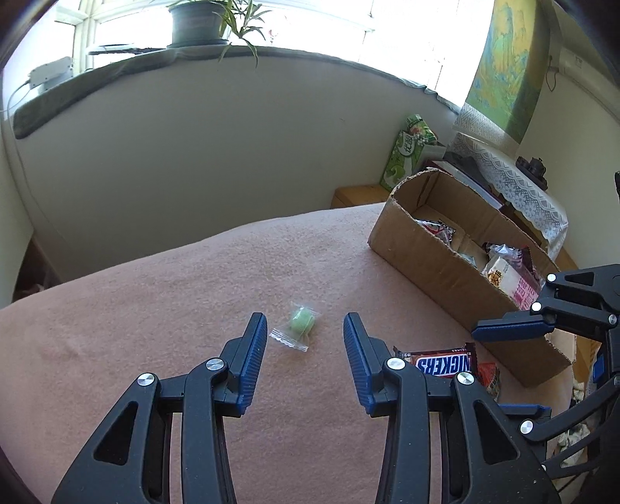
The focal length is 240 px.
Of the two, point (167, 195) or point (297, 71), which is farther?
point (167, 195)

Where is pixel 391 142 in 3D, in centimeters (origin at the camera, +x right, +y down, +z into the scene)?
(31.4, -41.6, 75.7)

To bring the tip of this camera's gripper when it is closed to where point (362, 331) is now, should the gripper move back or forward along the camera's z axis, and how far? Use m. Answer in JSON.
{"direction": "back", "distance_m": 0.030}

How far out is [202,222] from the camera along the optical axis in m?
0.618

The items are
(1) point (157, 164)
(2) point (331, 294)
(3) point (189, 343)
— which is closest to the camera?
(3) point (189, 343)

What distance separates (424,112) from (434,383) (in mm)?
967

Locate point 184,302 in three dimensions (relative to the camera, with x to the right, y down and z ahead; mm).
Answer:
(-92, 34, 162)

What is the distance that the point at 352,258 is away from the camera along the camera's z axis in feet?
0.722

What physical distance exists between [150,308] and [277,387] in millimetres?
111

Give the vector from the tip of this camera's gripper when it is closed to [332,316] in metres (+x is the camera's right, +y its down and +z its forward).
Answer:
(0.020, 0.010, 0.046)

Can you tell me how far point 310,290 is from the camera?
188 millimetres

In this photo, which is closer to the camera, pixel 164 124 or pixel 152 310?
pixel 152 310

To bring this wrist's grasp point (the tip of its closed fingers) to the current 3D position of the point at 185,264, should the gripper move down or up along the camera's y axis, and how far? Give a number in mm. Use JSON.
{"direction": "up", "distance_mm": 28}

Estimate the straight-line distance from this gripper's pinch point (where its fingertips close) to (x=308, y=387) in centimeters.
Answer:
4.9

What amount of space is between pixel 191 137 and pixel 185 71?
0.157m

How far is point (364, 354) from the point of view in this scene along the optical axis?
85 mm

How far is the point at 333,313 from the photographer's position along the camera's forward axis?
0.177 metres

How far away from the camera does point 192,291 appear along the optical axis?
169 mm

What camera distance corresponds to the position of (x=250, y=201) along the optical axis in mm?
661

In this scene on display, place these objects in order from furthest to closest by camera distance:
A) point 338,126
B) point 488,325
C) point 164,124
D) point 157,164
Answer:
point 338,126
point 157,164
point 164,124
point 488,325

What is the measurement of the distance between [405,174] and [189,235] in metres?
0.751

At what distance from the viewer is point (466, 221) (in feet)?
0.915

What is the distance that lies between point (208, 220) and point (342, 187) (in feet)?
1.532

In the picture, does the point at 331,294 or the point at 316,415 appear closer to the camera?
the point at 316,415

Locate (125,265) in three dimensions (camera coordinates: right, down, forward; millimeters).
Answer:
(-164, 8, 172)

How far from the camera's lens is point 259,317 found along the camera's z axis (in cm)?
11.1

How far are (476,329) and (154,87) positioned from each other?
59.4 centimetres
